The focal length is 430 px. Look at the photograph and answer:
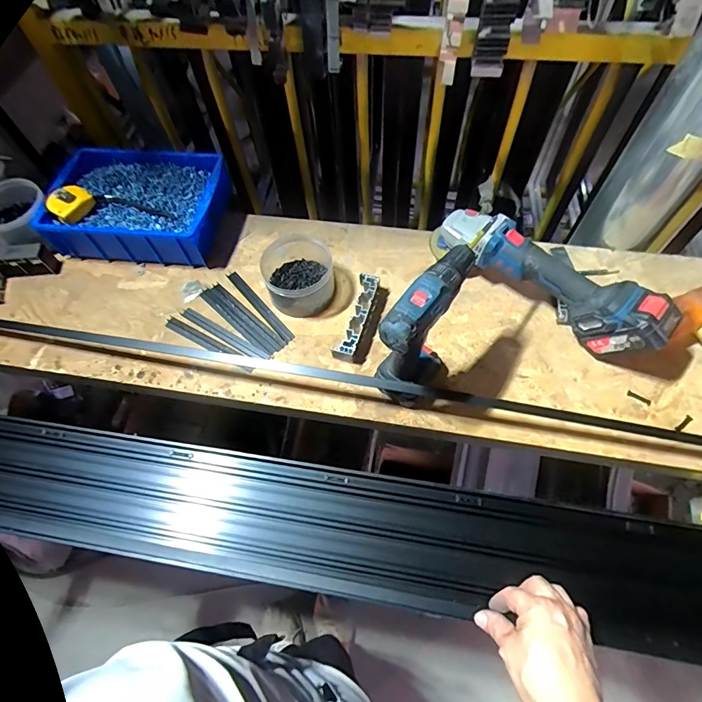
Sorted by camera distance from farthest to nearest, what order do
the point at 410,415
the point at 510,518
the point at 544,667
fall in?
the point at 410,415 > the point at 510,518 > the point at 544,667

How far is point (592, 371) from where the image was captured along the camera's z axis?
65.7 centimetres

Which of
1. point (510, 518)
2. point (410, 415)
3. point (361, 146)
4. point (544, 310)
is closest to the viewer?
point (510, 518)

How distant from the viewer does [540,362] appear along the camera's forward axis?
0.67 meters

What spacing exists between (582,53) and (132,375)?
88.0 centimetres

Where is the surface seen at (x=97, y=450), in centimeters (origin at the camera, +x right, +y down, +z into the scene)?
(-36.5, 14.3, 62.0)

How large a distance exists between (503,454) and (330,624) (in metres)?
0.79

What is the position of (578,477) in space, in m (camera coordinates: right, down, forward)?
(0.482, 0.267, 0.912)

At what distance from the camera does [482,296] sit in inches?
28.87

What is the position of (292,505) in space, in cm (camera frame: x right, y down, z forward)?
(-7.8, 20.7, 57.7)

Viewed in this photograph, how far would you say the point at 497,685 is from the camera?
3.965 ft

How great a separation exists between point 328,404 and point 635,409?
44.9 cm

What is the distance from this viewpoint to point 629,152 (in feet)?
2.17

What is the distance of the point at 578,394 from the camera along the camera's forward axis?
64.1cm

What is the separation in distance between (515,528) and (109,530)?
53.1 centimetres

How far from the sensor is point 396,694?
1242 millimetres

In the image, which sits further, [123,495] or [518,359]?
[518,359]

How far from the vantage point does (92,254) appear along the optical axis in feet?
2.55

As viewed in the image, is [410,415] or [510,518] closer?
[510,518]

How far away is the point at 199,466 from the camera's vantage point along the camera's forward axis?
606mm

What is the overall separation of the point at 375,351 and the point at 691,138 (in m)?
0.52

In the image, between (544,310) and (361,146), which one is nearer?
(544,310)

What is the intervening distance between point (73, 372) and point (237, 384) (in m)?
0.27
